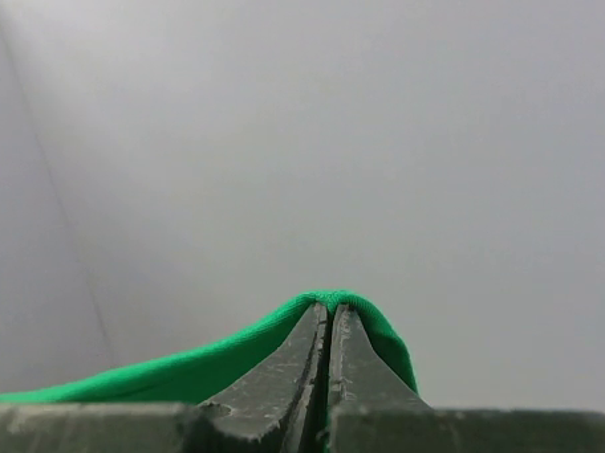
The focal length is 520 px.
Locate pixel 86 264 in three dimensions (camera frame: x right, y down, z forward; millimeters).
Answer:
(-443, 80, 1118)

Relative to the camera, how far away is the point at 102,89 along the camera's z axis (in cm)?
93.6

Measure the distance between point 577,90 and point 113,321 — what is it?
985 mm

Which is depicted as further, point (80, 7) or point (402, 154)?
point (80, 7)

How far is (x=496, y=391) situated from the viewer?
31.95 inches

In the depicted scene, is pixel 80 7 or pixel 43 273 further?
pixel 43 273

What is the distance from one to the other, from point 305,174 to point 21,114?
56.4 centimetres

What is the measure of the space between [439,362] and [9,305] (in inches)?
30.40

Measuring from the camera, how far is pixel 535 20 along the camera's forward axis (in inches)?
24.28

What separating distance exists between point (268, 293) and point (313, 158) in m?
0.27

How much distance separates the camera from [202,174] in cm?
91.1

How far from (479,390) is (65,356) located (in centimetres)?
81.1

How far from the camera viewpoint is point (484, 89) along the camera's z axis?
66.8 centimetres

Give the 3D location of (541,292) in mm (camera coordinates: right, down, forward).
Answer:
(347, 95, 724)

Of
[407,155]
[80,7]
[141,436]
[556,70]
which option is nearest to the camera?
[141,436]

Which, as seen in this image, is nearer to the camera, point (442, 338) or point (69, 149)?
point (442, 338)

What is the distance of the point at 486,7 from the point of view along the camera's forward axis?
2.083 feet

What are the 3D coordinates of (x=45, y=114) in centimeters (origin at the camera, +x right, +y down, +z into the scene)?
(-47.1, -20.6, 101.5)

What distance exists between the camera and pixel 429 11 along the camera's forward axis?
666 mm

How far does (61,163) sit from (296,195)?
494 mm

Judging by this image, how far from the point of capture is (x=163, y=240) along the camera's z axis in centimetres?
100.2

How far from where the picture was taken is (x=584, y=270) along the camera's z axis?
68.8cm

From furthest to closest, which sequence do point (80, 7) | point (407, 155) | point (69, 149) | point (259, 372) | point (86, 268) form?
point (86, 268) > point (69, 149) > point (80, 7) > point (407, 155) > point (259, 372)
